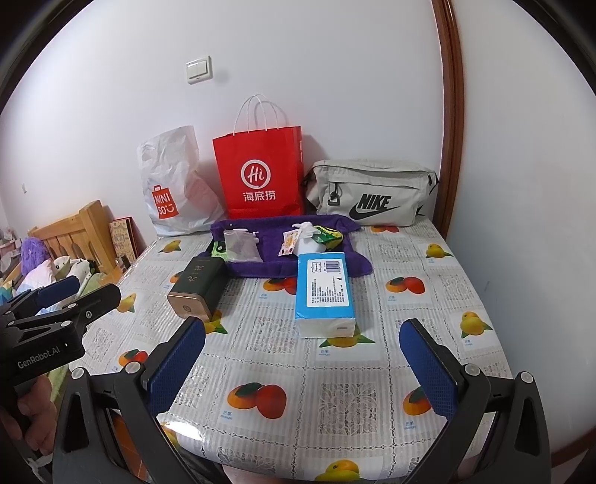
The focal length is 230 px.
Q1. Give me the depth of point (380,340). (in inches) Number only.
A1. 13.2

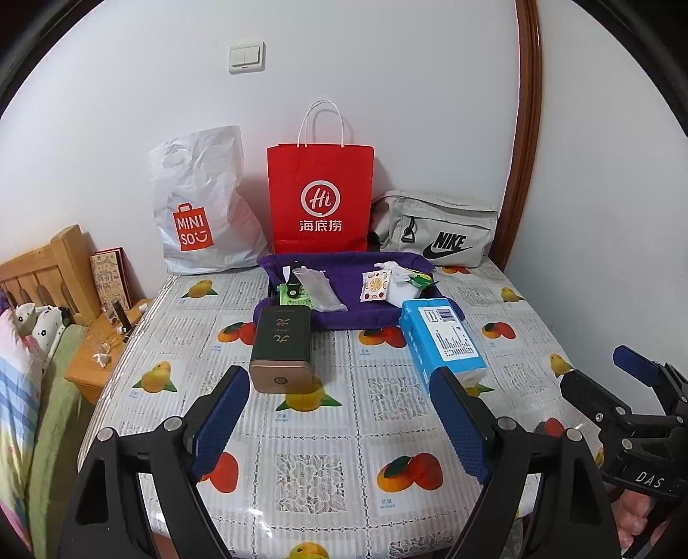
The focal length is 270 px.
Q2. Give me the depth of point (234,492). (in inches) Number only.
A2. 8.9

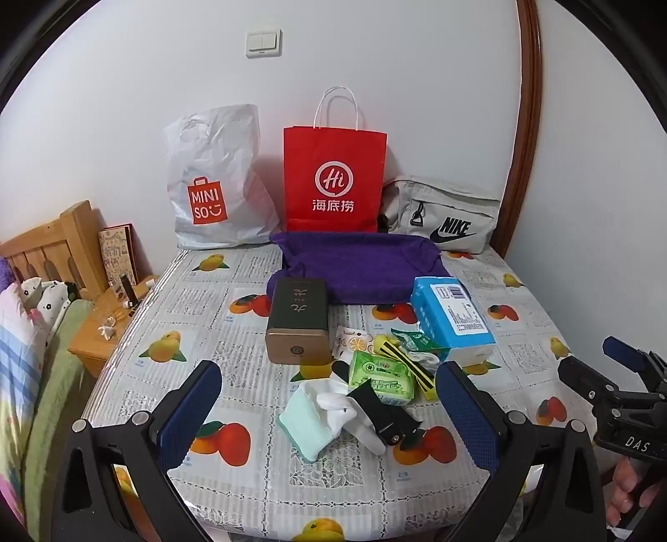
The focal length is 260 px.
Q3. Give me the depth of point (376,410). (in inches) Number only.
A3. 10.0

